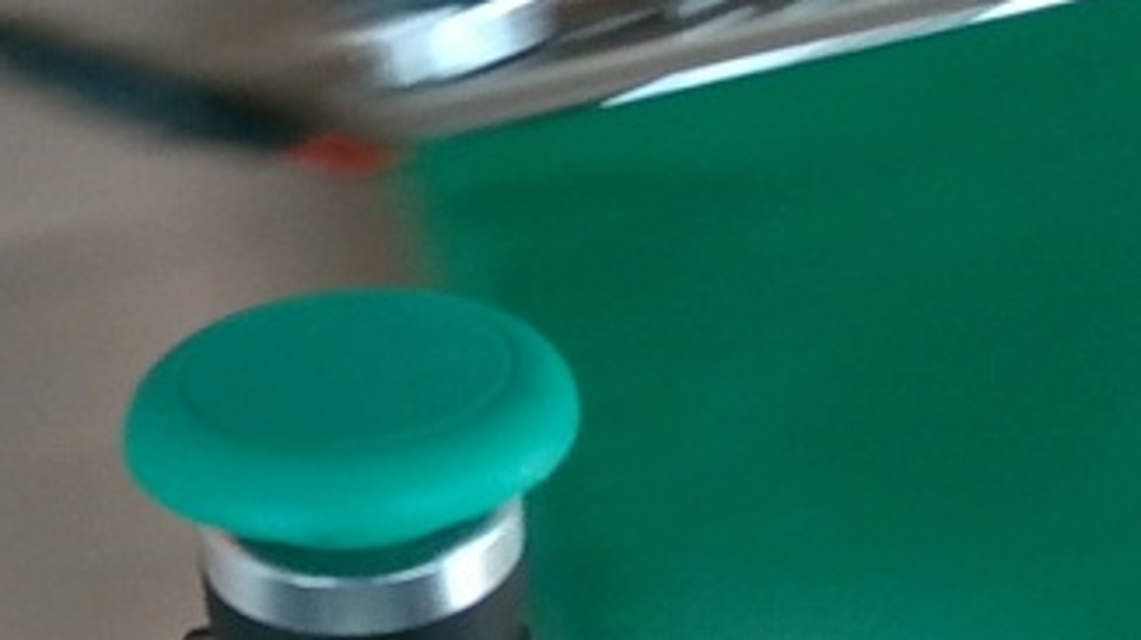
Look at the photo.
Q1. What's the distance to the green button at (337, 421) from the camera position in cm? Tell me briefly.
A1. The camera is 10.9 centimetres from the green button at (337, 421).

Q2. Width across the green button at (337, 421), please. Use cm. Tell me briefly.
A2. I'd estimate 3.7 centimetres.

